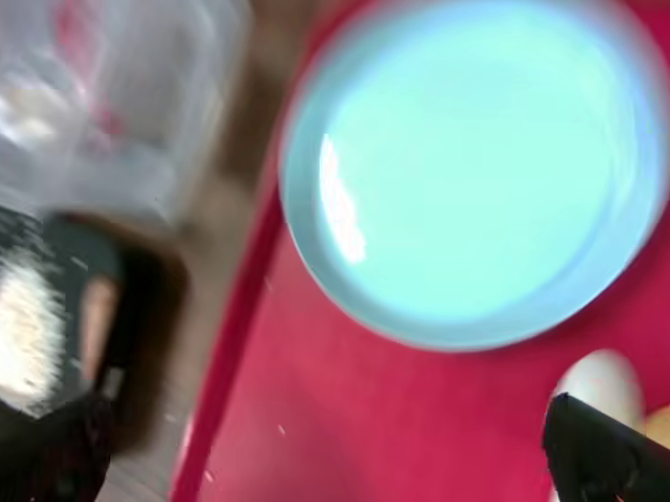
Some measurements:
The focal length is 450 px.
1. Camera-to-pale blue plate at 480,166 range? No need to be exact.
Around 24 cm.
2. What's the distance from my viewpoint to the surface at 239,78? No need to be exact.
Somewhere near 30 cm.
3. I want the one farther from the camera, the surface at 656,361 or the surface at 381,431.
The surface at 381,431 lies farther out.
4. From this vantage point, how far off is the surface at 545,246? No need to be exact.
I'd estimate 23 cm.
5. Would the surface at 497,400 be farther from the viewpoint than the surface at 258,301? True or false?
False.
